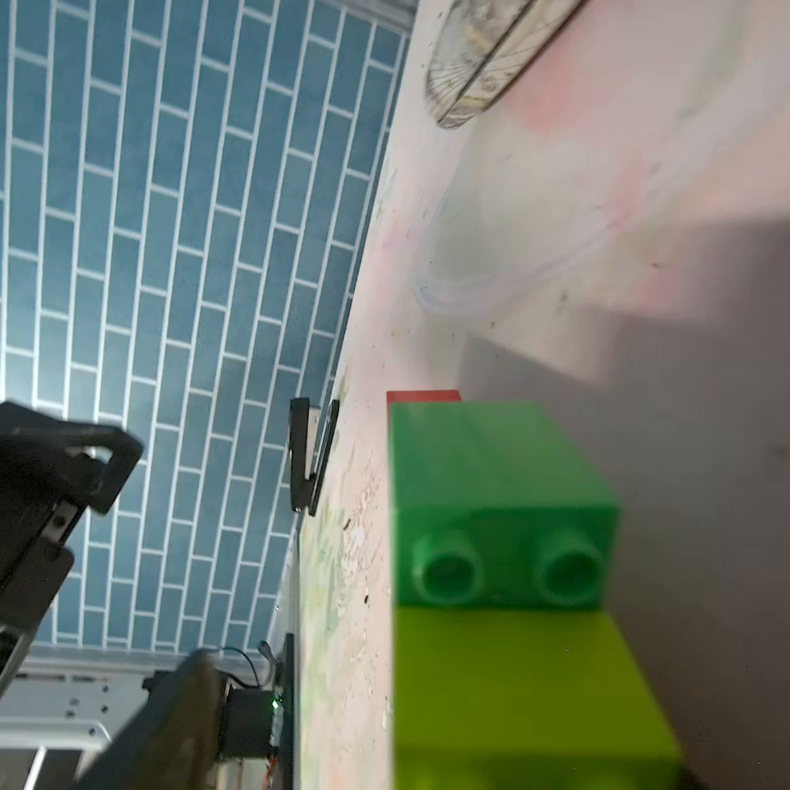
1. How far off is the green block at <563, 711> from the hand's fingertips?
The fingertips are 5.3 centimetres from the green block at <563, 711>.
